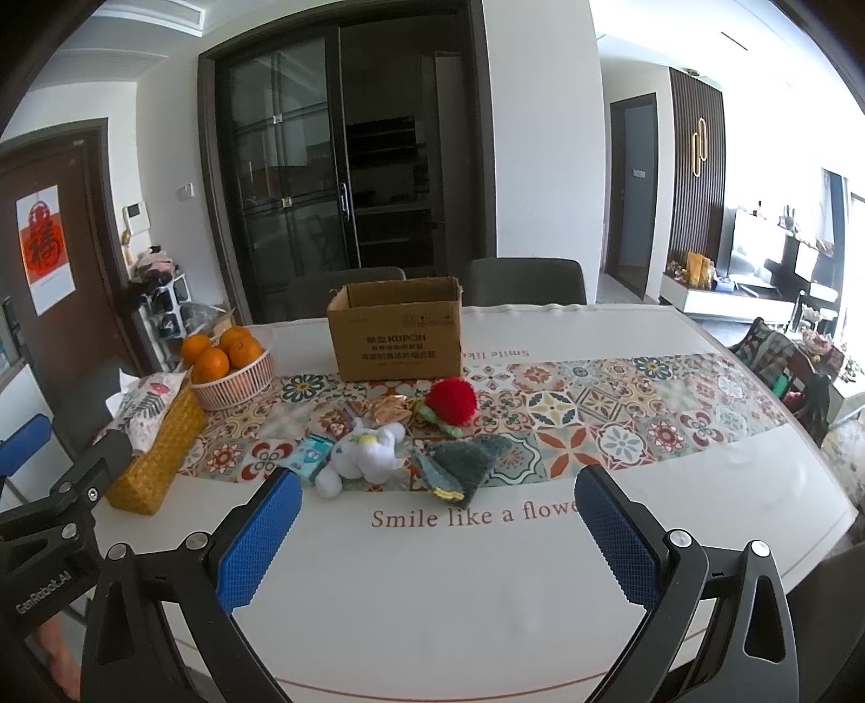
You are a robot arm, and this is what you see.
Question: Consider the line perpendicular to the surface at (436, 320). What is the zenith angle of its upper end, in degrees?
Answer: 89

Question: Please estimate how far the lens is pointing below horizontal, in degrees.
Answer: 30

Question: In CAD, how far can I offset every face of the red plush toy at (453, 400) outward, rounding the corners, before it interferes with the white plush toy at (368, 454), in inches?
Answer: 1.9

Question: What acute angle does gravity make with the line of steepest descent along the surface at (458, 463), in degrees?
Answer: 62

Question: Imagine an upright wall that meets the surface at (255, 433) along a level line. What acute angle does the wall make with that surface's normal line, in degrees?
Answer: 0

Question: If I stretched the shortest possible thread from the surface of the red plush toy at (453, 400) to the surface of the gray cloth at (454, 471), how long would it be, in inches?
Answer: 2.1

